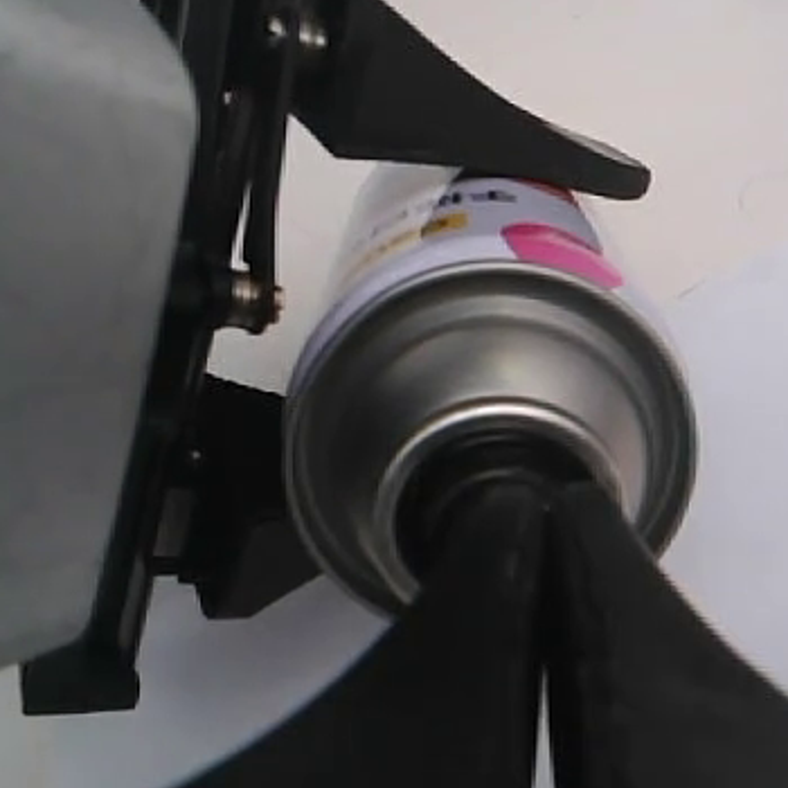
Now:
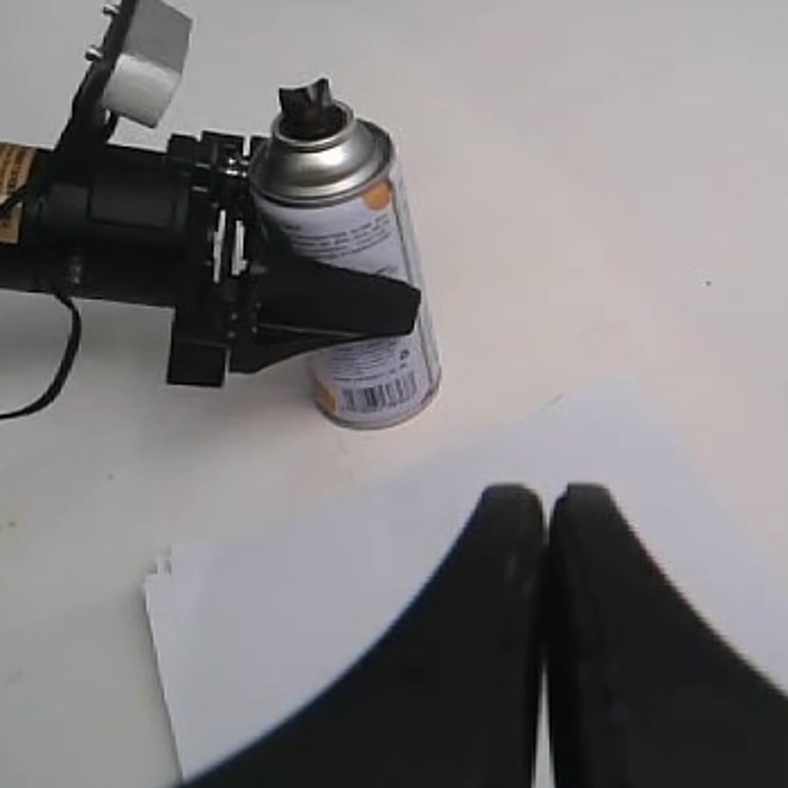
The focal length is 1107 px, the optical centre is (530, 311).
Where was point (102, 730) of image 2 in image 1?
out of view
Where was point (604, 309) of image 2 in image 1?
[762, 128]
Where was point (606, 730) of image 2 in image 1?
on the gripper
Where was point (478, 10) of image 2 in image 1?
out of view
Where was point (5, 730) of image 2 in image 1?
out of view
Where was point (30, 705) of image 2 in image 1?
out of view
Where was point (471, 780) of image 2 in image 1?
on the gripper
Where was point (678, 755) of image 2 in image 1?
on the gripper
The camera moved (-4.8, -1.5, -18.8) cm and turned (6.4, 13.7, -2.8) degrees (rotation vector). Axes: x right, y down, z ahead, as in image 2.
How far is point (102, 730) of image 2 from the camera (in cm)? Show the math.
In image 1: out of view, so can't triangulate
Depth: about 41.3 cm
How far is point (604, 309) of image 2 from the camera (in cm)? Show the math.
In image 1: (762, 128)
Lens distortion: small
Without the rotation = (762, 128) rotated by (-6.4, -13.7, 2.8) degrees = (498, 261)
Parallax in x = 498 - 604 = -106 px
Pixels from centre = 498 - 530 = -32 px
Depth = (focal length * move right - pixels from centre * move ahead) / parallax = (1107 * (-4.8) - (-32) * (-18.8)) / (-106) = (-5313.6 - 601.6) / (-106) = -5915.2 / (-106) = 55.8 cm
